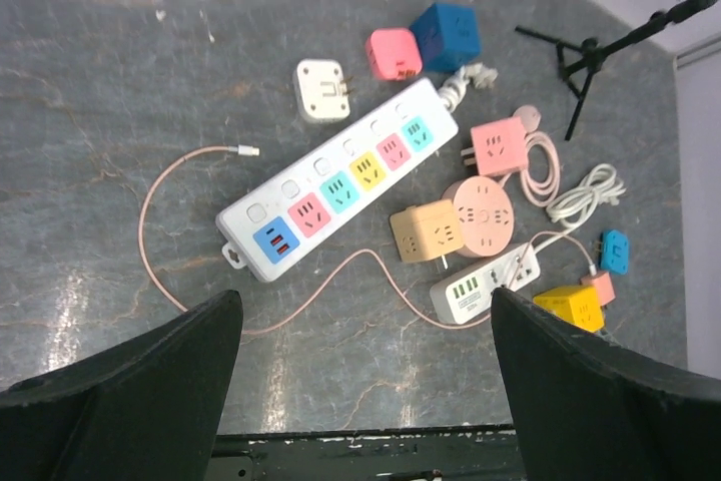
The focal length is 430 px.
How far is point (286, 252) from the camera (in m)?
0.41
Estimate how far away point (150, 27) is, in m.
0.40
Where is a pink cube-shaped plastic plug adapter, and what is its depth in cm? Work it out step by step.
Pixel: (391, 44)
Edges: (386, 29), (400, 79)
Span in pixels = sqrt((400 - 386)**2 + (79 - 29)**2) = 52 px
Physical span ~ 6.1 cm
Distance = focal length * physical span / span in pixels = 430 * 6.1 / 52 = 50.4 cm
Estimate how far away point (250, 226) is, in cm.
39.6
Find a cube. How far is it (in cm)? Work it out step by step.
Pixel: (444, 29)
Edges: (419, 46), (476, 25)
Span in pixels = sqrt((476 - 419)**2 + (46 - 25)**2) = 61 px
Physical span ~ 7.2 cm
Distance = focal length * physical span / span in pixels = 430 * 7.2 / 61 = 50.8 cm
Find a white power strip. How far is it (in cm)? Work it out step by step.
Pixel: (293, 210)
Edges: (314, 149), (357, 212)
Span in pixels = sqrt((357 - 314)**2 + (212 - 149)**2) = 76 px
Physical span ~ 7.7 cm
Distance = focal length * physical span / span in pixels = 430 * 7.7 / 76 = 43.6 cm
